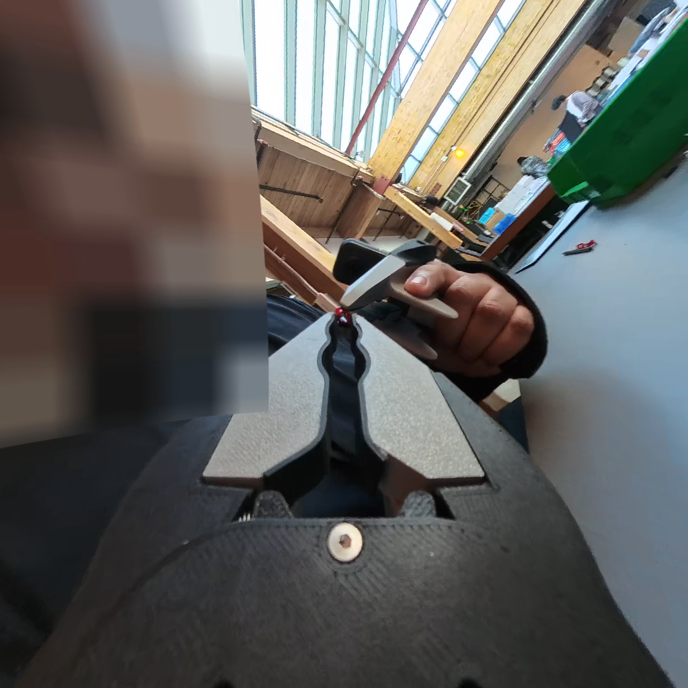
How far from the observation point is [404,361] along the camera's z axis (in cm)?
10.1

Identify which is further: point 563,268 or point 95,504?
point 563,268

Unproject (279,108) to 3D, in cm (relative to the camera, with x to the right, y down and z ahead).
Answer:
(-88.5, -324.7, 397.2)

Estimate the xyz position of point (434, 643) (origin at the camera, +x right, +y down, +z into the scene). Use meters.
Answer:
(0.012, 0.041, 0.040)

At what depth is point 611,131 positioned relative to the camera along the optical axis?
374 millimetres

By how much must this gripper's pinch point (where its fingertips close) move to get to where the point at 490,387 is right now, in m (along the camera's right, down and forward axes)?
(0.135, 0.054, 0.114)

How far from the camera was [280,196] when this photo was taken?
3.94 metres

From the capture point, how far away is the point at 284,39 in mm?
3650

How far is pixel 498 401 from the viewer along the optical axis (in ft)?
1.18

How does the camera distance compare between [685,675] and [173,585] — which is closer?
[173,585]

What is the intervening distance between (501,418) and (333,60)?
605.8 cm

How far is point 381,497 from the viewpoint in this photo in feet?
0.80

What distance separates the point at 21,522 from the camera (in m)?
0.18

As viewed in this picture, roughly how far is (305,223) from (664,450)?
17.098 feet

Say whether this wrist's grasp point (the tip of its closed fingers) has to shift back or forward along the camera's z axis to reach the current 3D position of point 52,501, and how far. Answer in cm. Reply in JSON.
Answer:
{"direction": "forward", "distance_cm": 3.4}

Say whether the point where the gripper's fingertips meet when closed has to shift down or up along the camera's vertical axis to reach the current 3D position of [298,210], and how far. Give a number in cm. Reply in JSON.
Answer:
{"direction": "up", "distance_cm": 205.5}

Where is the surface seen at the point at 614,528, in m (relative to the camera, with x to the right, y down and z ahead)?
(0.101, 0.069, 0.108)

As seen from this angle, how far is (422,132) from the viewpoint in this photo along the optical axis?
15.192ft

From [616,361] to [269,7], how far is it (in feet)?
16.92

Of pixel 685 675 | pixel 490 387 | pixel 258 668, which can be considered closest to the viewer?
pixel 258 668

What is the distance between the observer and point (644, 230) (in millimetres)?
278

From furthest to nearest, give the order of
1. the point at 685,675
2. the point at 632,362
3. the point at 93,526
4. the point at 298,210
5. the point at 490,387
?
the point at 298,210
the point at 490,387
the point at 93,526
the point at 632,362
the point at 685,675

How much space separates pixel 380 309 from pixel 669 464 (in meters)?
0.16

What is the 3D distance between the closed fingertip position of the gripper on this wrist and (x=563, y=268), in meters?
0.41

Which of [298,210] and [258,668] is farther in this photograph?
[298,210]

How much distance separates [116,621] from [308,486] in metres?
0.04

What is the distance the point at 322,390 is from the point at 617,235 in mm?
419
